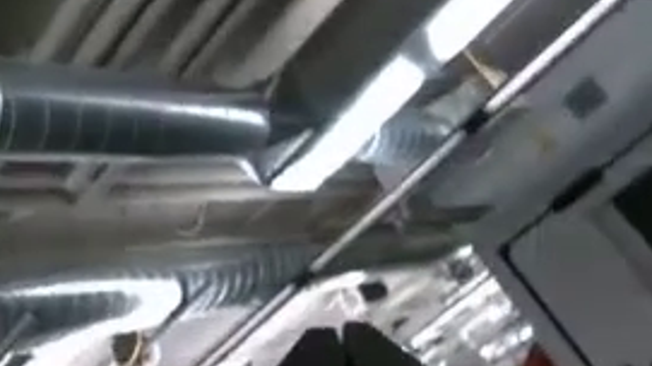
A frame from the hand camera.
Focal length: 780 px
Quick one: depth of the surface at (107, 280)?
approximately 3495 mm
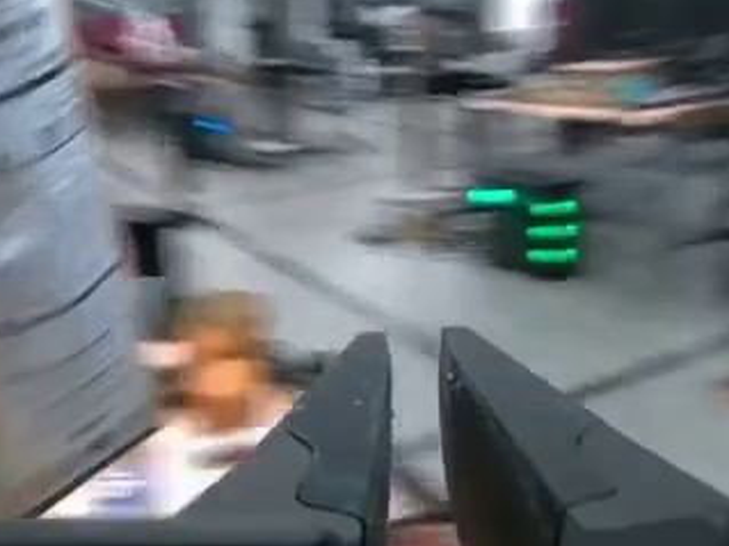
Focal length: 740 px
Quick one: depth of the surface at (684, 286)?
approximately 3858 mm
